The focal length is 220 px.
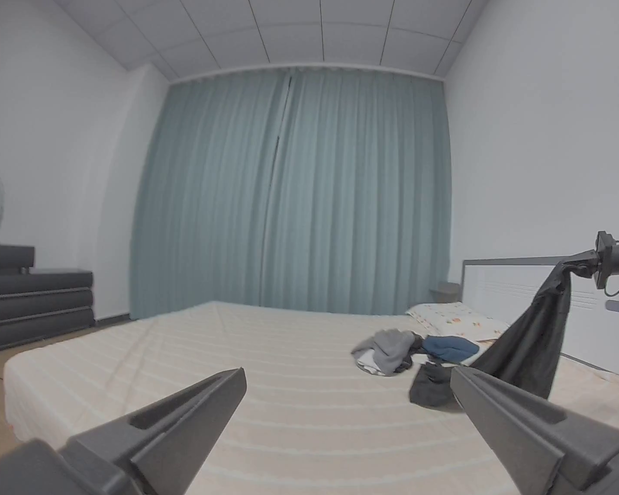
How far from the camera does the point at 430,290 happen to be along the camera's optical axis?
180.7 cm

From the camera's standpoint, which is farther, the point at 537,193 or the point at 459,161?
the point at 459,161

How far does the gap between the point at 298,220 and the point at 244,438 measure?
1752 mm

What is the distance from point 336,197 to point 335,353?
4.711 ft

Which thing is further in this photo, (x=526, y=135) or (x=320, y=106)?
(x=320, y=106)

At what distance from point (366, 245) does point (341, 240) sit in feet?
0.720

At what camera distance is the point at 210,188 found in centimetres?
214.4

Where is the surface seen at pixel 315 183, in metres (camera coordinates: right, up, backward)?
(0.049, 0.581, -2.007)

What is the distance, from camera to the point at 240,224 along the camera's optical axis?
2.061 metres

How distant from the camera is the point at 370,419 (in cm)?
42.4

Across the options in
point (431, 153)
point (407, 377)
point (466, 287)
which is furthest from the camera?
point (431, 153)

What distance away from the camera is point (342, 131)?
6.651ft

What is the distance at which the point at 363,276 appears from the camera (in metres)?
1.881

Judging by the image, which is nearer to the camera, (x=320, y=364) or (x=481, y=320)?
(x=320, y=364)

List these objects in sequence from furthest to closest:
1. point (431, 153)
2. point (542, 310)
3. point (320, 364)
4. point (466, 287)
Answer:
point (431, 153) → point (466, 287) → point (320, 364) → point (542, 310)

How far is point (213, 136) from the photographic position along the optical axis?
220.6 centimetres

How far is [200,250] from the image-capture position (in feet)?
6.898

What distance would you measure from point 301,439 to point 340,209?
1.773 metres

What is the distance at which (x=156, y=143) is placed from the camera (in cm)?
233.0

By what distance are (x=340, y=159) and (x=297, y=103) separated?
79.2 cm

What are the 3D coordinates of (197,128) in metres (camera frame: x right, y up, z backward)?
(-1.264, 1.311, -2.252)

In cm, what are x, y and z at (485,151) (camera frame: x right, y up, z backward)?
(126.2, 74.3, -127.1)

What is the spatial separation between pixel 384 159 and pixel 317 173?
24.86 inches
